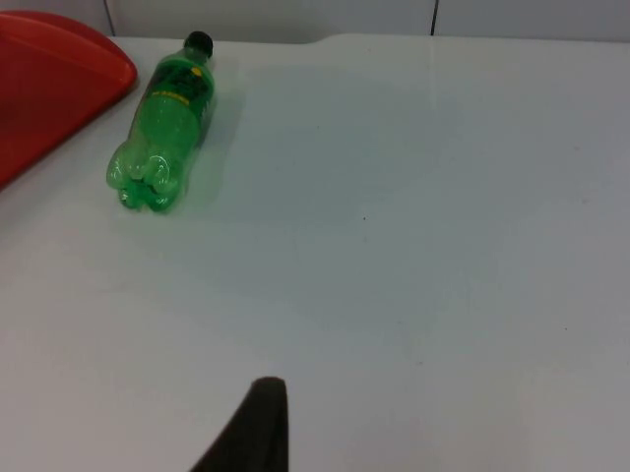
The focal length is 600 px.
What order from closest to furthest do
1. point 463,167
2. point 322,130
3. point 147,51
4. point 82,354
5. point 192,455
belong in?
point 192,455
point 82,354
point 463,167
point 322,130
point 147,51

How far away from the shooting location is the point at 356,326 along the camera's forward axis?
1.485ft

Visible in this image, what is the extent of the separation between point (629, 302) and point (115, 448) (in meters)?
0.389

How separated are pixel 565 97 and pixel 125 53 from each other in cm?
47.4

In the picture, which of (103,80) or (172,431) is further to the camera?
(103,80)

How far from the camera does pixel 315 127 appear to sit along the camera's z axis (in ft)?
2.009

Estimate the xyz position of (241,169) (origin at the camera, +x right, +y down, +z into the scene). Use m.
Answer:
(-0.069, -0.080, 0.572)

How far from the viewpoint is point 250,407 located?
0.327 ft

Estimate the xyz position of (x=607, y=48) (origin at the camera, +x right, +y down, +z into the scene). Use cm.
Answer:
(33.9, -23.7, 69.9)

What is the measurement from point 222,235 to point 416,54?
0.343 metres

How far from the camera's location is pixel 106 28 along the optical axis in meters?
0.748

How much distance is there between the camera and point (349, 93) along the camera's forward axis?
0.648 meters

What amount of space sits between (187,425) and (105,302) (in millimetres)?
129

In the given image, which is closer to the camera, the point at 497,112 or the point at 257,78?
the point at 497,112

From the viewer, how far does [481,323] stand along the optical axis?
1.490ft

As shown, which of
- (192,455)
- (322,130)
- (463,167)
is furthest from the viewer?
(322,130)

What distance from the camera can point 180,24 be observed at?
2.416ft

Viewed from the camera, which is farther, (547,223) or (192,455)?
(547,223)

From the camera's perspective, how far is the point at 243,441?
0.088 metres

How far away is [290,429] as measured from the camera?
401mm

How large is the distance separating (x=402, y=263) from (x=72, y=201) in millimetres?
301

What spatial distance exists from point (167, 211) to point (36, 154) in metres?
0.150

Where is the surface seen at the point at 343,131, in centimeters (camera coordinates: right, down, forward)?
(2.9, -12.4, 60.7)
